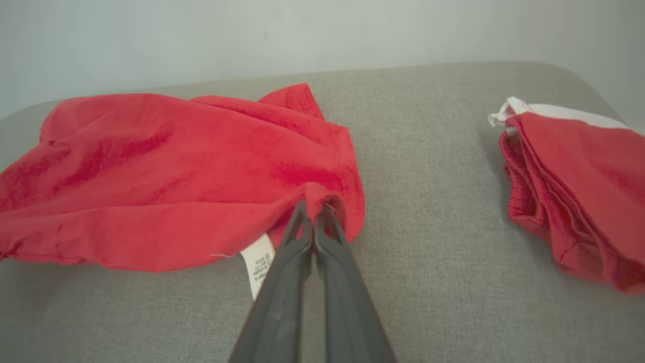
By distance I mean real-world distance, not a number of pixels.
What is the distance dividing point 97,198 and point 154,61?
0.43 meters

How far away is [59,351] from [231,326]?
6.23 inches

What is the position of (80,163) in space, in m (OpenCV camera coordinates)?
(-0.275, -0.042, 0.265)

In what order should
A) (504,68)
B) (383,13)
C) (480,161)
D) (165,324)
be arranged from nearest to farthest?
(165,324), (480,161), (504,68), (383,13)

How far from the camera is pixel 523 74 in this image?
0.33 meters

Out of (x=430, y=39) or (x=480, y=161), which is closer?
(x=480, y=161)

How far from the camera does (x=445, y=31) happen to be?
43.3 centimetres

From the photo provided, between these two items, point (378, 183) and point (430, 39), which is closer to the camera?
point (378, 183)

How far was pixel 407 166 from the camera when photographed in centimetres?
23.9

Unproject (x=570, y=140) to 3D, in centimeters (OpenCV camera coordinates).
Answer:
(19.0, -4.6, 18.2)

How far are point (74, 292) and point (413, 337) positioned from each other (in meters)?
0.29

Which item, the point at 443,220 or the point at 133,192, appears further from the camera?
the point at 133,192

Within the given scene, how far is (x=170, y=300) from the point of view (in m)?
0.20

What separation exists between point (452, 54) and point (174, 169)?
20.36 inches

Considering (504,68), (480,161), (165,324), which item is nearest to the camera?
(165,324)

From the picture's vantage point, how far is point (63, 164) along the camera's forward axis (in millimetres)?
264

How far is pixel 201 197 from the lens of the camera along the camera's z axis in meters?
0.23

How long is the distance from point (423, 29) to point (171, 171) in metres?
0.47

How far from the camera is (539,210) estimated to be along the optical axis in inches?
6.71

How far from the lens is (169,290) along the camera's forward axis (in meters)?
0.20

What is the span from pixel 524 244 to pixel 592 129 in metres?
0.12

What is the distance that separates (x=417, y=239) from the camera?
0.658 feet

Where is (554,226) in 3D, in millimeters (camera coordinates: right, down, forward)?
(157, 18, 162)
